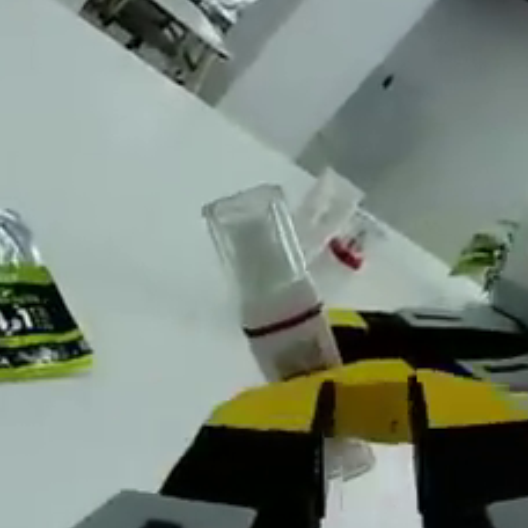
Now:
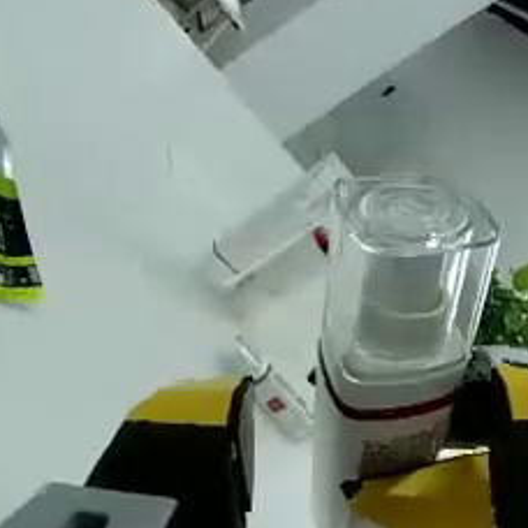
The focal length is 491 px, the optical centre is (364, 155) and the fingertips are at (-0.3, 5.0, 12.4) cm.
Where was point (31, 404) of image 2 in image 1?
[106, 454]
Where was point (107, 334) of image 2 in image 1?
[161, 380]
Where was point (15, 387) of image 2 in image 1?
[89, 444]
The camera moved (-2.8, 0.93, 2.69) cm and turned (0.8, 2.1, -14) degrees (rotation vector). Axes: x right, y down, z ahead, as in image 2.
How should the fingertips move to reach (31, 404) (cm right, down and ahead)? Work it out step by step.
Match in image 1: (106, 454)
Lens distortion: too large to triangulate
Depth by eye ≈ 18.9 cm
Right of the camera ≈ -17.6 cm
Down from the camera ≈ 13.1 cm
From the fingertips = (right, down, depth) - fingertips = (-17.6, 13.1, 18.9) - (-0.3, 5.0, 12.4) = (-17.3, 8.1, 6.5) cm
Between the fingers? no
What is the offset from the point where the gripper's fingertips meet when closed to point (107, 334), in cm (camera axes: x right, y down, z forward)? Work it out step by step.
Match in image 1: (161, 380)
Lens distortion: too large to triangulate
Depth by eye ≈ 28.7 cm
Right of the camera ≈ -17.7 cm
Down from the camera ≈ 12.3 cm
From the fingertips = (right, down, depth) - fingertips = (-17.7, 12.3, 28.7) - (-0.3, 5.0, 12.4) = (-17.4, 7.3, 16.3) cm
Between the fingers? no
